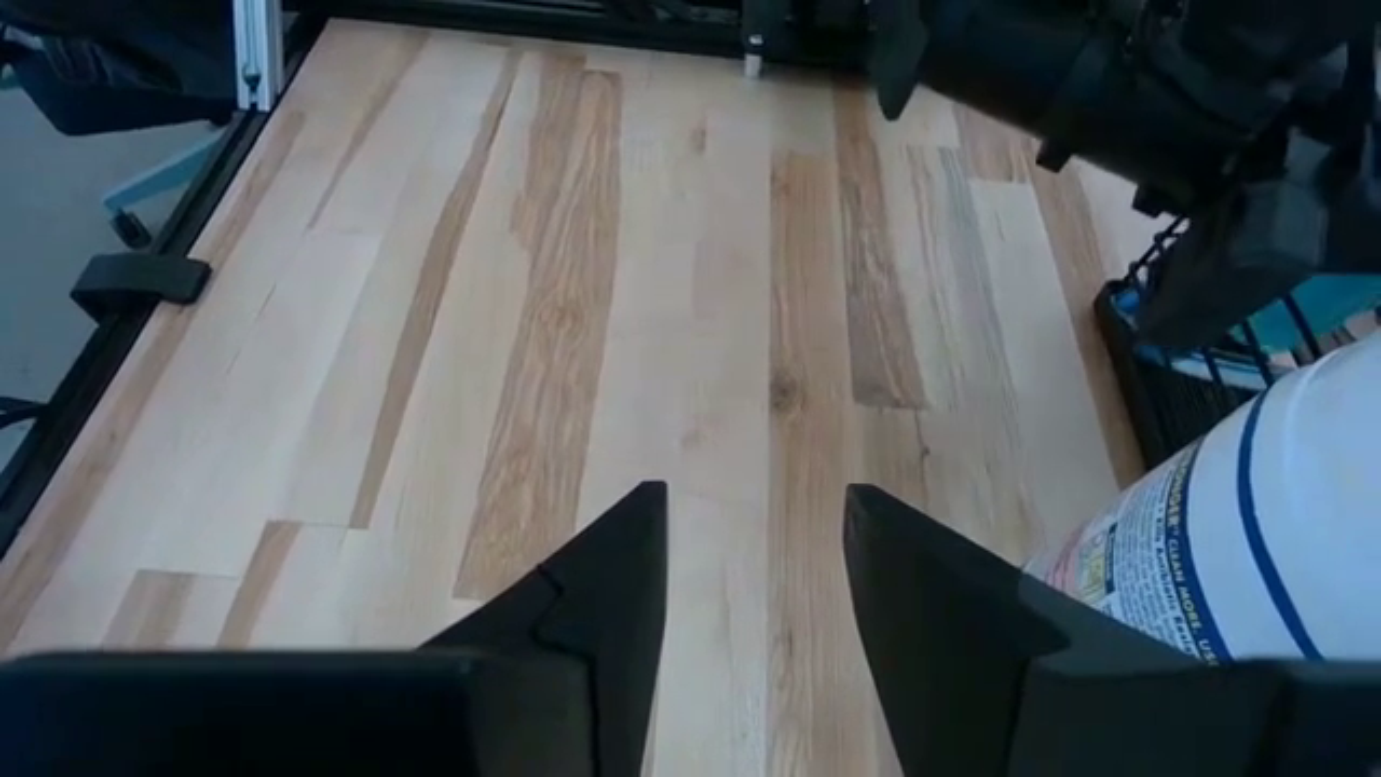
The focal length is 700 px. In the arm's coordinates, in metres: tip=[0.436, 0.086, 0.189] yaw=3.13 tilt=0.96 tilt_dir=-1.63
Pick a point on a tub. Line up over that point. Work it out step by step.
Tub: at (1239, 549)
Spot straight below the gripper: (683, 723)
Offset right in the image: about 0.102 m
Offset up in the image: about 0.007 m
Image right, in the arm's axes = (cos(yaw), sin(yaw)) = (cos(3.13), sin(3.13)) = (-1.000, 0.012)
Image up, in the arm's axes = (-sin(yaw), cos(yaw)) = (-0.012, -1.000)
Move = offset right * image right + offset up * image up = 0.102 * (-1.000, 0.012) + 0.007 * (-0.012, -1.000) = (-0.102, -0.006) m
Goal = tip + move = (0.436, 0.086) + (-0.102, -0.006) = (0.334, 0.080) m
Distance to move = sqrt((-0.102)^2 + (-0.006)^2) = 0.102 m
Lined up before moving (within 0.02 m)? 0.102 >= 0.02, so no
